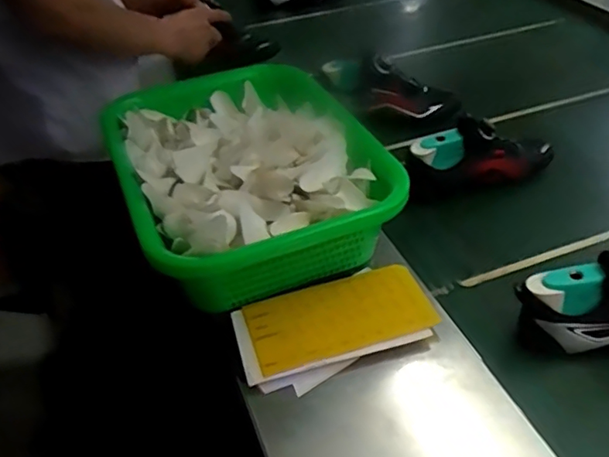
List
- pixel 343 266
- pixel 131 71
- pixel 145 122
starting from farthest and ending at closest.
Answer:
1. pixel 131 71
2. pixel 145 122
3. pixel 343 266

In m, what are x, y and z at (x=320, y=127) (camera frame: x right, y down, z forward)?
(0.021, -0.129, 0.728)

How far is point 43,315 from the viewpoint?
1422mm

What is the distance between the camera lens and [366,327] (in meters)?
0.588

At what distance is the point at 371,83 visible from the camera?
0.973 metres

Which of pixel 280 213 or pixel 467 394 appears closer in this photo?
pixel 467 394

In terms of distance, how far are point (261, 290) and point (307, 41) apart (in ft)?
2.918

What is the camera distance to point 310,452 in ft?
1.676

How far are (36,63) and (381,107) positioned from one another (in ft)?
1.777

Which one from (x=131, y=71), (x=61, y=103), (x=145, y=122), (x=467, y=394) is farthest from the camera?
(x=131, y=71)

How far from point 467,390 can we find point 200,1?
892mm

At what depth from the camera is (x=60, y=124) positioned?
0.975 metres

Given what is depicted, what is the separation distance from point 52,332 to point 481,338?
44.58 inches

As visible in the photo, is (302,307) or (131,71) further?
(131,71)

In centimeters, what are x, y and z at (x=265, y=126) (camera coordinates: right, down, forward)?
(-5.2, -13.7, 76.7)

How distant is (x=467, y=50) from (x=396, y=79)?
0.855ft

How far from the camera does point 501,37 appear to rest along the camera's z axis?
1169 millimetres

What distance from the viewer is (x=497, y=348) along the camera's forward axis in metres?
0.636

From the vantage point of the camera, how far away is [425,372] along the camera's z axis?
55.5cm

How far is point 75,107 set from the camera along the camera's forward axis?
943 mm

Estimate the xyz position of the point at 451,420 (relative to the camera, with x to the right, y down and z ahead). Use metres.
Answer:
(0.135, 0.176, 0.520)

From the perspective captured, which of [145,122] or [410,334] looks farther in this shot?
[145,122]

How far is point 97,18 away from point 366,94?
436 millimetres
